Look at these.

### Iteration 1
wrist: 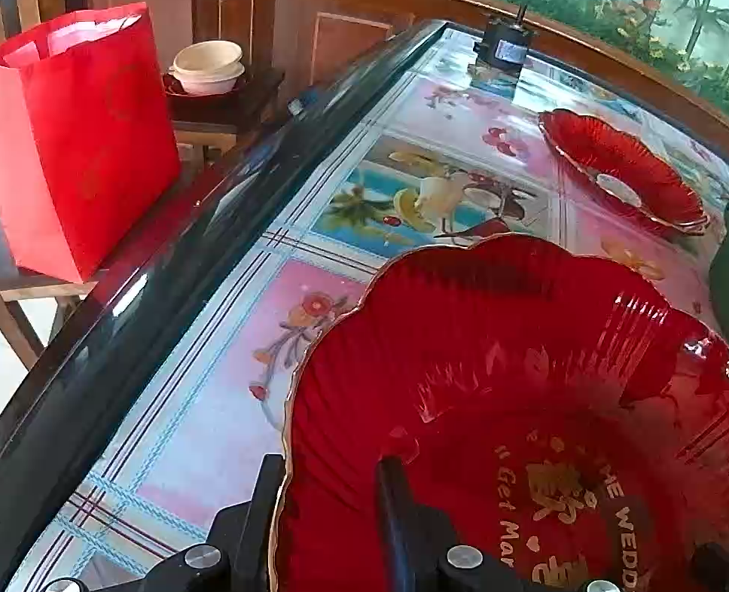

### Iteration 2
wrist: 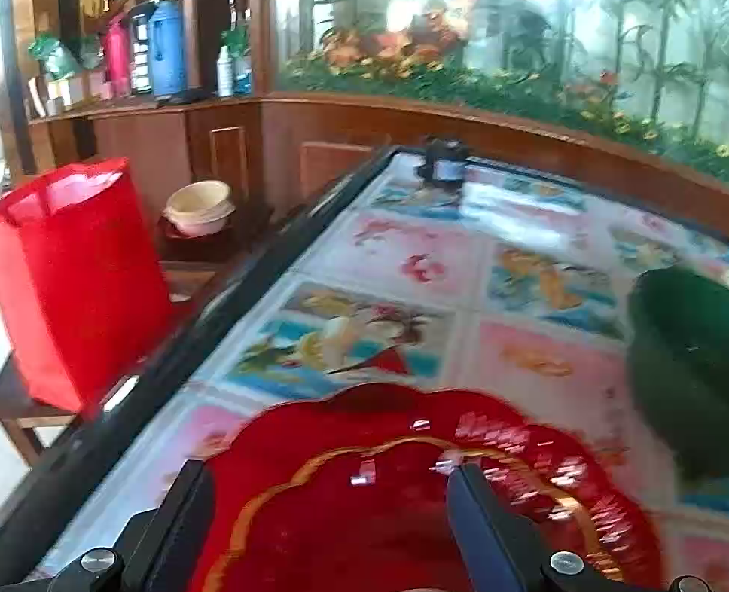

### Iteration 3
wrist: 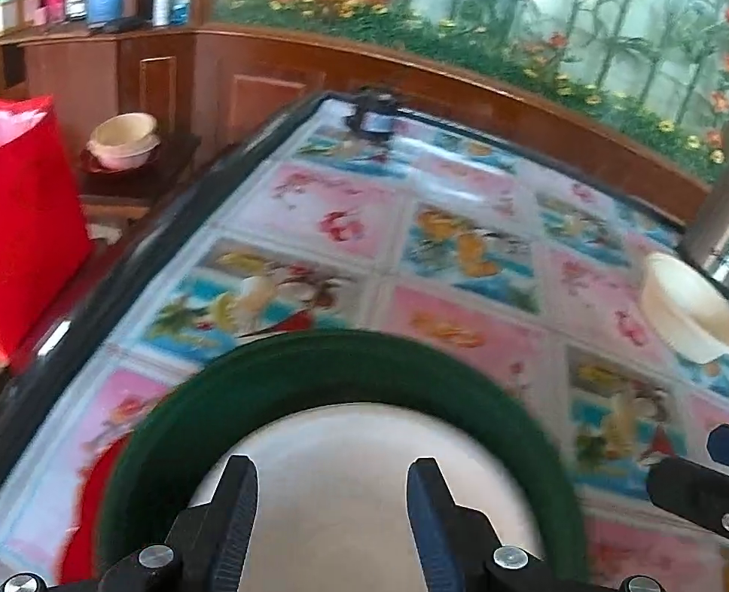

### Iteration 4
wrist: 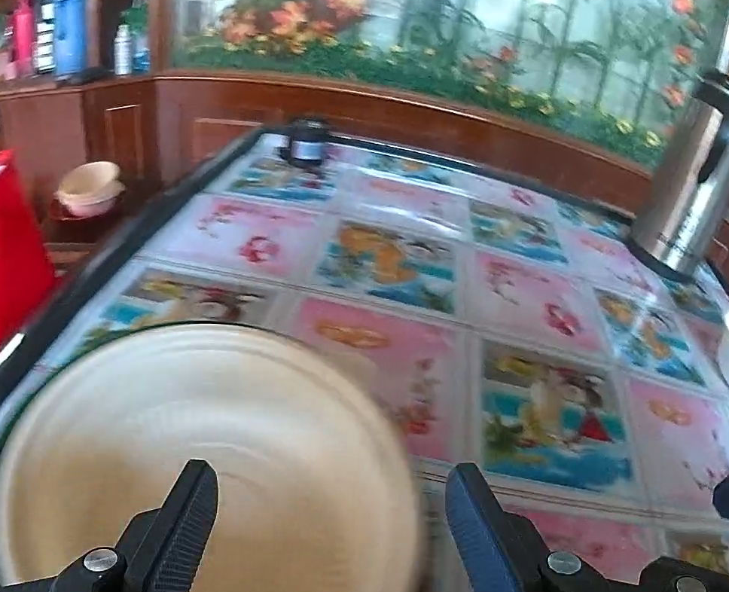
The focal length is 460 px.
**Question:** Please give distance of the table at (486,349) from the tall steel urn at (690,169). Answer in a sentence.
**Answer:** From the table at (486,349) to the tall steel urn at (690,169) it is 42 cm.

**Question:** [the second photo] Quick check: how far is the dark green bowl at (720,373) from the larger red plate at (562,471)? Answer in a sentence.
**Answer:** A straight line from the dark green bowl at (720,373) to the larger red plate at (562,471) would be 24 cm long.

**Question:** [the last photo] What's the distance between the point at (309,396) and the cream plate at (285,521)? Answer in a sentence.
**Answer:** The Euclidean distance from the point at (309,396) to the cream plate at (285,521) measures 5 cm.

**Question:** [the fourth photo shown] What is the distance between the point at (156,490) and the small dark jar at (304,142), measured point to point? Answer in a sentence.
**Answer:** Going straight from the point at (156,490) to the small dark jar at (304,142) covers 50 cm.

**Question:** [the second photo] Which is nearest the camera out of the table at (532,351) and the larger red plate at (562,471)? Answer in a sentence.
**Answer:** Checking the table at (532,351) against the larger red plate at (562,471), the one with less depth is the larger red plate.

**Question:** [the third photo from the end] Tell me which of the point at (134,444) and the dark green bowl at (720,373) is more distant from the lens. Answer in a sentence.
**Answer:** Checking the point at (134,444) against the dark green bowl at (720,373), the farther from the camera turns out to be the dark green bowl at (720,373).

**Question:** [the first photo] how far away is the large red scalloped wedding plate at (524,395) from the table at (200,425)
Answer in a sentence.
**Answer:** A string stretched from the table at (200,425) to the large red scalloped wedding plate at (524,395) would measure 12 cm.

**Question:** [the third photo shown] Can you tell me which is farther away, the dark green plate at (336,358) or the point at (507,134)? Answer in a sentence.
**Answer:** Measured from the camera, the farther of the dark green plate at (336,358) and the point at (507,134) is the point at (507,134).

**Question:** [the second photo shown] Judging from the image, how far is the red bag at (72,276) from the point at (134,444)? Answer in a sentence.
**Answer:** The distance separating the red bag at (72,276) and the point at (134,444) is roughly 36 cm.

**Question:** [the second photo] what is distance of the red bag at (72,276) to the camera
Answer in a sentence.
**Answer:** The camera is separated from the red bag at (72,276) by 48 cm.

